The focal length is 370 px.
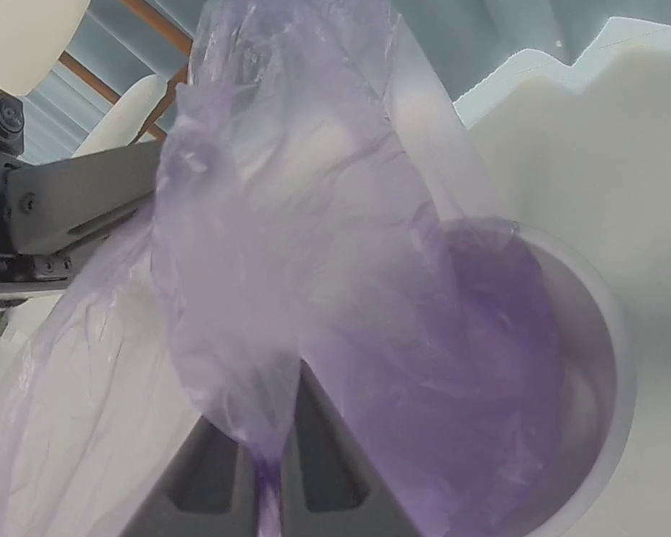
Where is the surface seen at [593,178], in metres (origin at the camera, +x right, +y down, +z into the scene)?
(0.346, -0.101, 0.442)

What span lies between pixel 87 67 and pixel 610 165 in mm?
1081

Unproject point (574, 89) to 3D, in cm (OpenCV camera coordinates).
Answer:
(39.4, -25.9, 50.5)

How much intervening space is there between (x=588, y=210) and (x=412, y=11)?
0.380 m

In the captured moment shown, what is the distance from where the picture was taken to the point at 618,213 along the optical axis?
0.408 metres

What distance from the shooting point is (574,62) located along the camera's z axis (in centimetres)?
49.4

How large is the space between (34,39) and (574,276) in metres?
0.890

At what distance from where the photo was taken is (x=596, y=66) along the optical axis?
491 mm

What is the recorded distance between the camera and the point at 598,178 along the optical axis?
17.26 inches

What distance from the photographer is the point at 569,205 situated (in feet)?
1.487

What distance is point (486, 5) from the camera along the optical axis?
491mm

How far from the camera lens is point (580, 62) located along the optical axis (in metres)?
0.514

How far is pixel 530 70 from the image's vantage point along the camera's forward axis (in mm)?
577

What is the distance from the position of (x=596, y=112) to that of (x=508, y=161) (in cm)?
15.5

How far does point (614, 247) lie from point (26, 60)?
1.051 meters

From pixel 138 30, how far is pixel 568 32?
2.833 ft

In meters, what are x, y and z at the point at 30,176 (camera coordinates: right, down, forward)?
(-0.096, -0.025, 0.091)

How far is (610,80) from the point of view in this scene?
46.8cm
